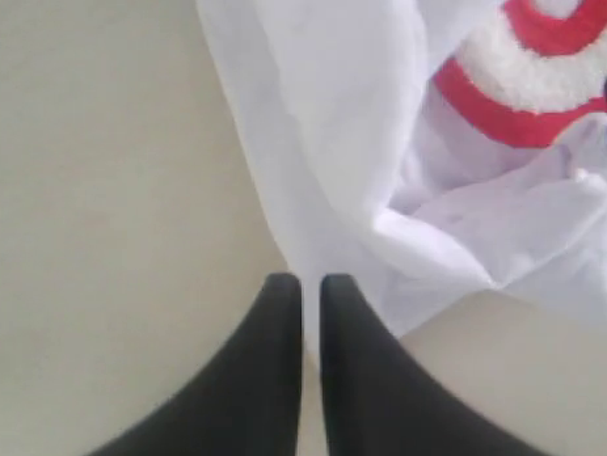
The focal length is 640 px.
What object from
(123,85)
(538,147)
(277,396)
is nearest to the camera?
(277,396)

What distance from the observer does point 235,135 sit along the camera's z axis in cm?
23.5

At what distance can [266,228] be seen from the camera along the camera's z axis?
0.242 meters

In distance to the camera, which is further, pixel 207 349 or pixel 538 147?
pixel 207 349

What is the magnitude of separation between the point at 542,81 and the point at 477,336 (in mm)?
110

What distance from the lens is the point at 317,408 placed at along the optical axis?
256mm

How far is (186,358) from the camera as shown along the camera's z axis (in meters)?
0.247

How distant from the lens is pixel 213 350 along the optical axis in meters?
0.248

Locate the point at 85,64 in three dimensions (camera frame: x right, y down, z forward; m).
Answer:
(-0.076, -0.057, 0.226)

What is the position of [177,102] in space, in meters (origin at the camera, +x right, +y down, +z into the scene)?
(-0.045, -0.045, 0.232)

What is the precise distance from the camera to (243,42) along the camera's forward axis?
0.736ft

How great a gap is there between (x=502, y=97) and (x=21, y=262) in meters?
0.174

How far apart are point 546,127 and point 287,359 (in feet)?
0.435

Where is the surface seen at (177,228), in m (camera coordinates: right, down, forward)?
(-0.046, 0.000, 0.239)

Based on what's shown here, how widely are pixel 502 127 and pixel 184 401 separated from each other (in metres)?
0.145

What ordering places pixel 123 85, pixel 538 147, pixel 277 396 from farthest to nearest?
pixel 123 85
pixel 538 147
pixel 277 396

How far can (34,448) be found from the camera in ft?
0.813

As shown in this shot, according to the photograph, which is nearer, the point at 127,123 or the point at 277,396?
the point at 277,396

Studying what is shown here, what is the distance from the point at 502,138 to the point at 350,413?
0.138 m

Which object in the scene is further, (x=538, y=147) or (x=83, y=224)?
(x=83, y=224)

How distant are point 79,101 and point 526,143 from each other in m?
0.152

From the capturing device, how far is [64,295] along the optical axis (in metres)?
0.238

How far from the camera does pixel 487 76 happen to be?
0.191m
